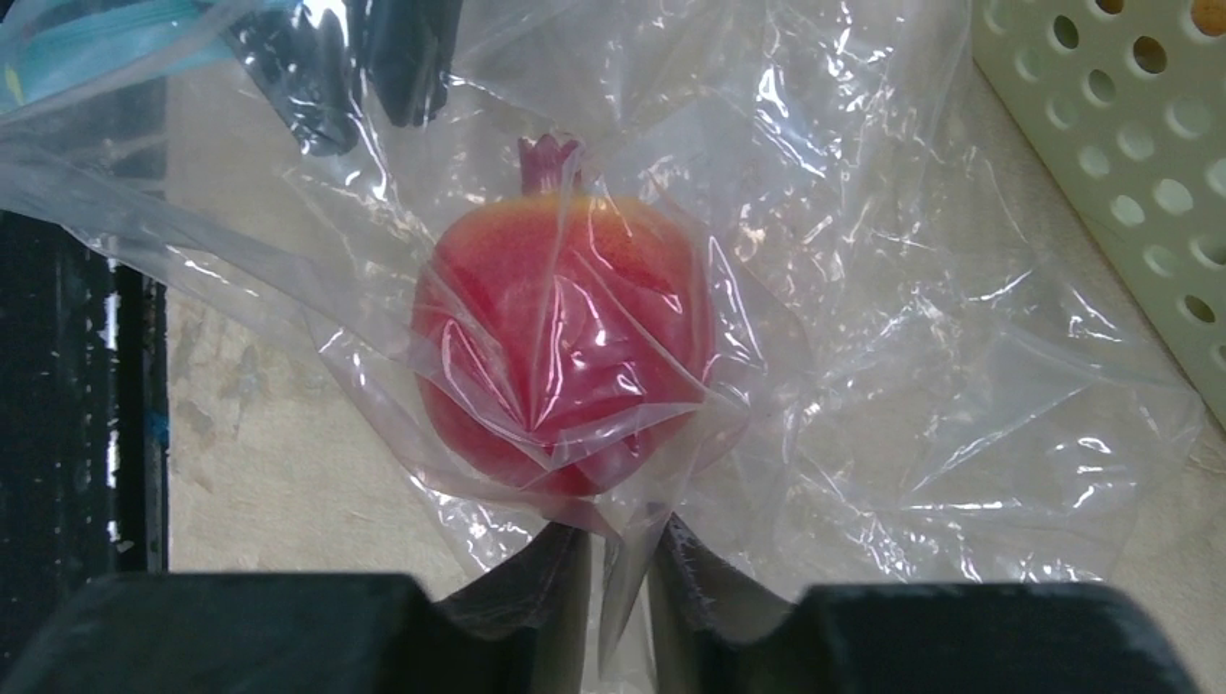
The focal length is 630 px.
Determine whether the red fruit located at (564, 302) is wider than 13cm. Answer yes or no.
no
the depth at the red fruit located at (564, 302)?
12.2cm
